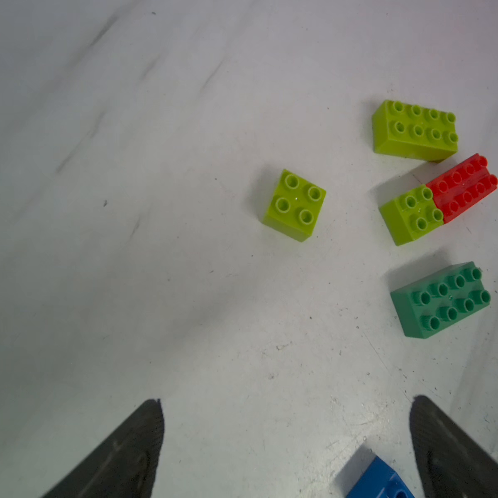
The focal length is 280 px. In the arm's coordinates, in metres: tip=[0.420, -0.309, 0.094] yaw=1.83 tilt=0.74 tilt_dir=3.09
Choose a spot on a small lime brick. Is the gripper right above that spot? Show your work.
Small lime brick: pixel (411, 213)
Spot straight below the gripper: (246, 370)
Gap right in the picture ≈ 0.112 m
Gap up in the picture ≈ 0.095 m
Picture right, in the arm's axes = (cos(yaw), sin(yaw)) = (cos(1.83), sin(1.83)) = (-0.256, 0.967)
Picture up, in the arm's axes = (-sin(yaw), cos(yaw)) = (-0.967, -0.256)
Move = gap right · picture right + gap up · picture up = 0.112 · (-0.256, 0.967) + 0.095 · (-0.967, -0.256) = (-0.121, 0.084) m
New position = tip + move = (0.420, -0.309) + (-0.121, 0.084) = (0.299, -0.225) m
Distance to move = √((-0.121)² + 0.084²) = 0.147 m
Lined up (within 0.02 m)? 0.147 ≥ 0.02, so no
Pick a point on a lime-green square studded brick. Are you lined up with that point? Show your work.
Lime-green square studded brick: pixel (295, 208)
Spot straight below the gripper: (246, 370)
Gap right in the picture ≈ 0.026 m
Gap up in the picture ≈ 0.091 m
Picture right, in the arm's axes = (cos(yaw), sin(yaw)) = (cos(1.83), sin(1.83)) = (-0.256, 0.967)
Picture up, in the arm's axes = (-sin(yaw), cos(yaw)) = (-0.967, -0.256)
Move = gap right · picture right + gap up · picture up = 0.026 · (-0.256, 0.967) + 0.091 · (-0.967, -0.256) = (-0.095, 0.002) m
New position = tip + move = (0.420, -0.309) + (-0.095, 0.002) = (0.325, -0.307) m
Distance to move = √((-0.095)² + 0.002²) = 0.095 m
Lined up (within 0.02 m)? 0.095 ≥ 0.02, so no
